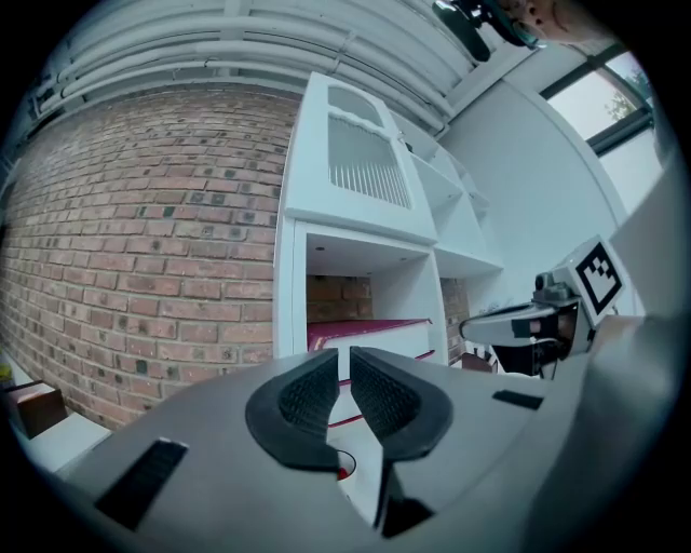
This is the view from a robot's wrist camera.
The distance between the camera and the spot at (228, 225) comes out to 16.8 inches.
The distance between the camera and the spot at (478, 299) comes out to 29.4 inches.
The distance between the camera and the spot at (479, 212) comes out to 27.9 inches.
The distance between the camera and the spot at (262, 313) comes out to 16.6 inches.
The distance between the camera and the spot at (379, 124) comes out to 14.5 inches.
